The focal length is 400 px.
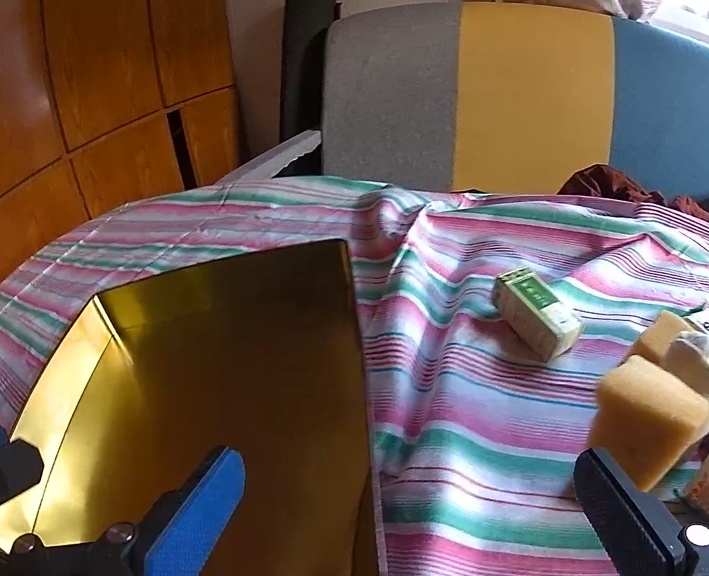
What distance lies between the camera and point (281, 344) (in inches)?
12.43

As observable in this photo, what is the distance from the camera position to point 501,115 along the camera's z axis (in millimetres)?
839

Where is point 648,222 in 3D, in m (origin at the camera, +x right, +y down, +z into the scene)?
(0.324, -0.085, 0.350)

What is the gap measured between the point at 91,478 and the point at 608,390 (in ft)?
1.124

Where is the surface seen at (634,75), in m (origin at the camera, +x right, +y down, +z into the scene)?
(0.625, -0.531, 0.659)

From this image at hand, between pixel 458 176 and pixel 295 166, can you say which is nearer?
pixel 458 176

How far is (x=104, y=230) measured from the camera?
672mm

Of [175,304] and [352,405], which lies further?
[175,304]

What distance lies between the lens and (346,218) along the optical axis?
49.4cm

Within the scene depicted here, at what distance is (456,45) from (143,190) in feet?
3.162

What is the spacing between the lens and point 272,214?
0.537m

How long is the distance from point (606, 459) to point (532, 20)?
1.017m

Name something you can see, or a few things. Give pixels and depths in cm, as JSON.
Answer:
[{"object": "yellow sponge", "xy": [649, 429], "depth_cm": 13.2}, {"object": "small green box", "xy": [536, 312], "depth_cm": 25.9}, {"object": "tin", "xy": [230, 384], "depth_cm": 28.7}]

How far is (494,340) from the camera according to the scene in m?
0.277

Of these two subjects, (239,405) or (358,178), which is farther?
(358,178)

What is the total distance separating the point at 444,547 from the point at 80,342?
13.97 inches

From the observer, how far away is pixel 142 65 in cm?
94.4

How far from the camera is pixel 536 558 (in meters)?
0.149
